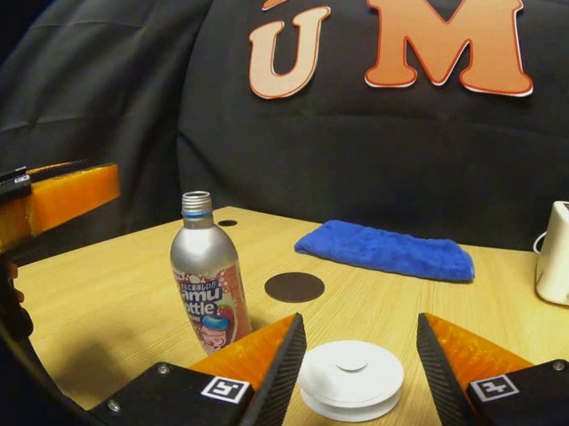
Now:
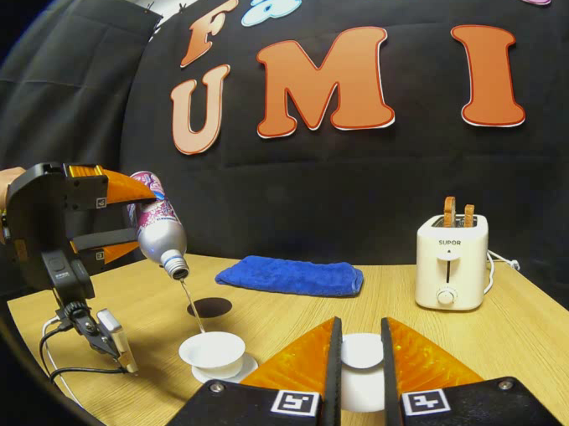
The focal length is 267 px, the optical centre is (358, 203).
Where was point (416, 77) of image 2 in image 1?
[552, 52]
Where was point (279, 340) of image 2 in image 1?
[405, 335]
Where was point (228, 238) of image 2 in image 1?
[307, 197]
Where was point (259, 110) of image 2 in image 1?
[369, 55]
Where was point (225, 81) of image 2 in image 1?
[324, 23]
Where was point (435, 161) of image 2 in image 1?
[565, 143]
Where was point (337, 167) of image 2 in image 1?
[460, 132]
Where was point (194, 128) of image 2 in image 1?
[279, 70]
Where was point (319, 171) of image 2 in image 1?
[439, 133]
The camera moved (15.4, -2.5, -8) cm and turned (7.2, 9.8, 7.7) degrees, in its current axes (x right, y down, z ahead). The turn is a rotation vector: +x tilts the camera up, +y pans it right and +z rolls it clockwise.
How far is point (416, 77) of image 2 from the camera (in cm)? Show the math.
Same point in image 1: (552, 52)
Lens distortion: too large to triangulate
Depth ≈ 53.3 cm
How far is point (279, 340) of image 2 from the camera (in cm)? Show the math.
Same point in image 1: (405, 335)
Lens distortion: too large to triangulate
Depth ≈ 35.2 cm
